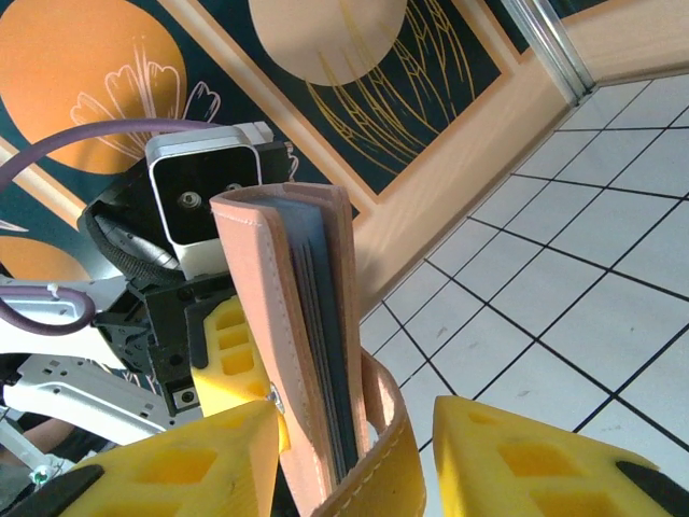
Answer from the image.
Q: So how far is the surface at 571,70 from the surface at 614,170? Tell me briefly.
A: Roughly 32.4 cm.
Q: Which one is deeper in the image, the surface at 422,460 or the surface at 328,57? Answer in a sentence.
A: The surface at 328,57 sits farther back.
Q: So how far away from us is the surface at 571,70 in this picture? Answer in a sentence.
A: It's roughly 74.3 cm from the lens.
Q: Is the surface at 43,63 less than 100 cm away from where the picture was taken? Answer yes or no.
A: Yes.
Q: how far away is the surface at 563,345 from the camera in this shot
Tell me briefly.
A: Roughly 40.1 cm from the viewpoint.
Q: Say the depth of the surface at 310,432. Tell me briefly.
A: Close to 9.0 cm.
Q: Tell me how far into the scene the surface at 614,170 sits, measured from the camera. Answer in a sentence.
A: I'd estimate 52.0 cm.
Q: How far from the surface at 422,460 is the surface at 328,57? Tell me briefly.
A: Best guess: 60.1 cm.
